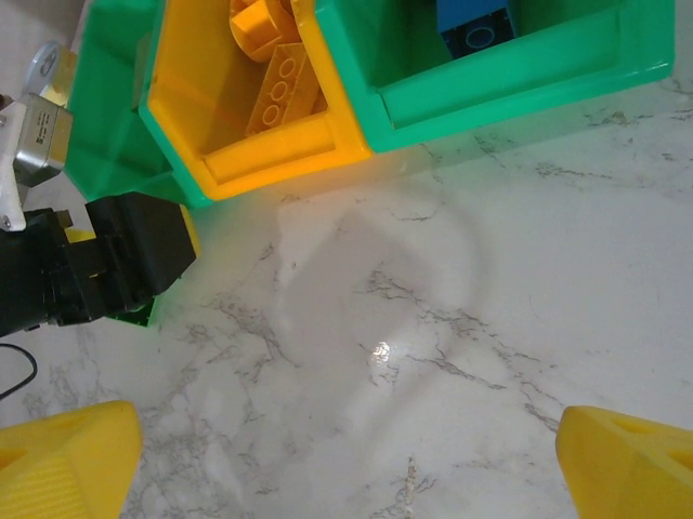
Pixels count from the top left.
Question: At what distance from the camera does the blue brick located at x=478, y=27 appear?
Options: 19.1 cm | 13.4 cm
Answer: 19.1 cm

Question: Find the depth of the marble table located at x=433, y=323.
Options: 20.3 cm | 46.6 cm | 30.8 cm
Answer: 20.3 cm

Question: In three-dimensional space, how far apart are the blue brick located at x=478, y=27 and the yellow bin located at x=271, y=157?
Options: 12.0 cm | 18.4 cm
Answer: 12.0 cm

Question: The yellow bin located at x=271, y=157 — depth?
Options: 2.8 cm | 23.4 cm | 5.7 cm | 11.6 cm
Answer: 23.4 cm

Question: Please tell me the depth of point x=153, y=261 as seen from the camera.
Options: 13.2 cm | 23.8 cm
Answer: 23.8 cm

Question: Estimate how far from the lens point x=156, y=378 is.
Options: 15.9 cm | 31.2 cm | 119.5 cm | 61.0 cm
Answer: 31.2 cm

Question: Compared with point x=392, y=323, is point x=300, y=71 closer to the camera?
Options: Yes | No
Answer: No

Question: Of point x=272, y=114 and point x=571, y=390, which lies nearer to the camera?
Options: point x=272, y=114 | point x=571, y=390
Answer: point x=571, y=390

